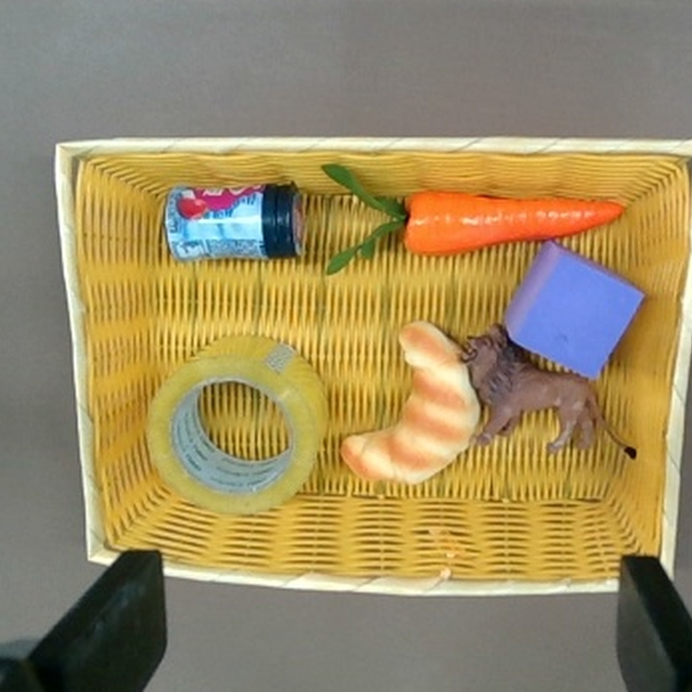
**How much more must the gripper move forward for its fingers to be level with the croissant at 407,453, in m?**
Approximately 0.344m

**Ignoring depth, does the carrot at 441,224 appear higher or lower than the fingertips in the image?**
Higher

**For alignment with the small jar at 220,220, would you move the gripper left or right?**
Left

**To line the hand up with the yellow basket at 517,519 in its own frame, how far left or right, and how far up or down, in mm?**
61mm to the right; 141mm down

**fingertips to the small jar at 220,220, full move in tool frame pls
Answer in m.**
0.126m to the left; 0.067m up; 0.319m forward

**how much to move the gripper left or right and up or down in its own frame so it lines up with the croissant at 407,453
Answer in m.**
0.014m to the left; 0.088m down

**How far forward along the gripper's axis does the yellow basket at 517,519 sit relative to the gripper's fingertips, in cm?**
Approximately 35.8cm

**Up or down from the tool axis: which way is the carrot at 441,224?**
Up

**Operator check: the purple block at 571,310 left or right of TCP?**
Right

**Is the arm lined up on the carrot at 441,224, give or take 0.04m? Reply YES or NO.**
NO

